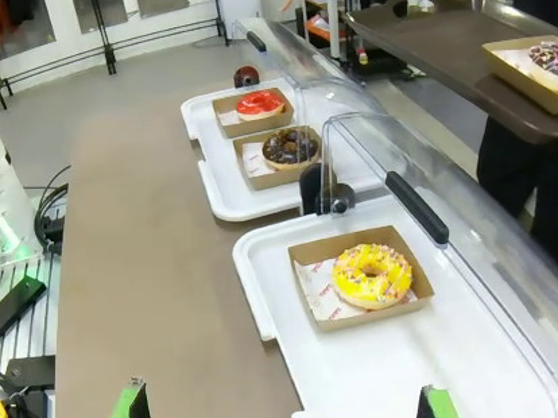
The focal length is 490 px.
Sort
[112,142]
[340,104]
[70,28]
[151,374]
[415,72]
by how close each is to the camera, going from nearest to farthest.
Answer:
[151,374], [340,104], [112,142], [415,72], [70,28]

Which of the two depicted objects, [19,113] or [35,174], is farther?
[19,113]

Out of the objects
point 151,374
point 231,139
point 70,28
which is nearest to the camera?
point 151,374

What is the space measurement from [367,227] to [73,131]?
2764 mm

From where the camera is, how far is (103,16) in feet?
12.208

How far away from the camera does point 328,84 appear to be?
63.8 cm

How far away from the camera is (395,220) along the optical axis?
0.664 meters

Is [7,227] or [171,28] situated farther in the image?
[171,28]

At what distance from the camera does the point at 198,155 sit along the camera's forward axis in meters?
0.887

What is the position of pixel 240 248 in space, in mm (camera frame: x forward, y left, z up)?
(629, 50, -51)

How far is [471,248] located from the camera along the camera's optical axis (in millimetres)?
357

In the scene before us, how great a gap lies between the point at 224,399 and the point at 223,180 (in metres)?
0.397

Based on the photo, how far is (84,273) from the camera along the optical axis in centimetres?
66.9

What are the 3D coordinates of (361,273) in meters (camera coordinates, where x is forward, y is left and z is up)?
(0.569, -0.098, -0.075)

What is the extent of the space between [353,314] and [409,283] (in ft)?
0.270

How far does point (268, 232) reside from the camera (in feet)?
2.136

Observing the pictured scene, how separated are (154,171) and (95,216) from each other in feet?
0.462

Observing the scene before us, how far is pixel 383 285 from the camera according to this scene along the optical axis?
545 mm

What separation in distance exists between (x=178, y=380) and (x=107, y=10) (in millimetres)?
3929

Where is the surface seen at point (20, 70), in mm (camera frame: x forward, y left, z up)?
(3743, 2217, 1256)

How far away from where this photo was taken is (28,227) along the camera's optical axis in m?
0.959

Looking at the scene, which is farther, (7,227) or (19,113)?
(19,113)

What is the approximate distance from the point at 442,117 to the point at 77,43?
2.989 metres
